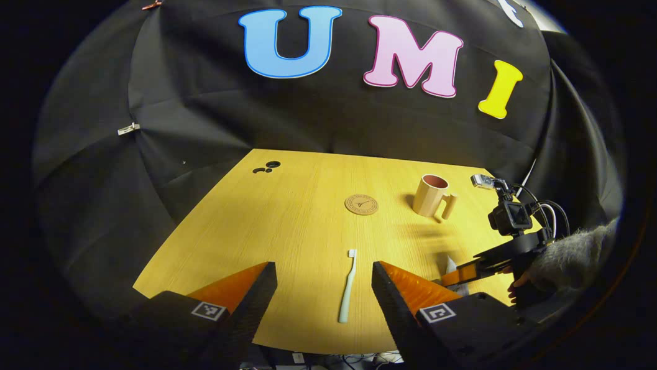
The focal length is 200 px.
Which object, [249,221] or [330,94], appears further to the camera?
[330,94]

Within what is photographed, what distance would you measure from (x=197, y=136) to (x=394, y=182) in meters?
0.76

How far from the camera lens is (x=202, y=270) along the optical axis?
30.0cm

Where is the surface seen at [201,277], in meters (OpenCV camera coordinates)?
(-0.241, 0.203, 0.286)

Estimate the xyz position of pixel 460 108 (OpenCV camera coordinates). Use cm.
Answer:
(49.7, -32.1, 57.8)

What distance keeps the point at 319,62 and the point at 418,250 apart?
2.112ft

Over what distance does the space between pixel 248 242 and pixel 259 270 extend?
28.7 centimetres

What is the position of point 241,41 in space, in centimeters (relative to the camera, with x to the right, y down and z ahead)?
(-28.1, -51.9, 43.5)

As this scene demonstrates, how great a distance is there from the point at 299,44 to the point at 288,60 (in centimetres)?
7.0

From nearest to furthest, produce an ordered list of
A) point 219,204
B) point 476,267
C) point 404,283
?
1. point 404,283
2. point 476,267
3. point 219,204

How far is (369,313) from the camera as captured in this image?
0.26 meters

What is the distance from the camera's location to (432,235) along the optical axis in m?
0.42

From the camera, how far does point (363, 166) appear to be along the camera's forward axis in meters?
0.71

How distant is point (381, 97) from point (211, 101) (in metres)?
0.62

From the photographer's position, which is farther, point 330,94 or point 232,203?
point 330,94

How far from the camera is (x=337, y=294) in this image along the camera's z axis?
29.3cm

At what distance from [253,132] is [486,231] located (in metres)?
0.87

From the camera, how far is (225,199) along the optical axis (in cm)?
50.7

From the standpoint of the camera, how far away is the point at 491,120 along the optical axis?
0.58m

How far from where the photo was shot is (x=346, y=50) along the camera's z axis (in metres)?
0.48

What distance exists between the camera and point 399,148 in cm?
72.9

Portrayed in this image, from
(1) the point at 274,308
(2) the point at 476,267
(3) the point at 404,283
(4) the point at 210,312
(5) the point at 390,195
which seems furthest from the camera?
(5) the point at 390,195

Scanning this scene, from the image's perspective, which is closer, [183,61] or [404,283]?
[404,283]
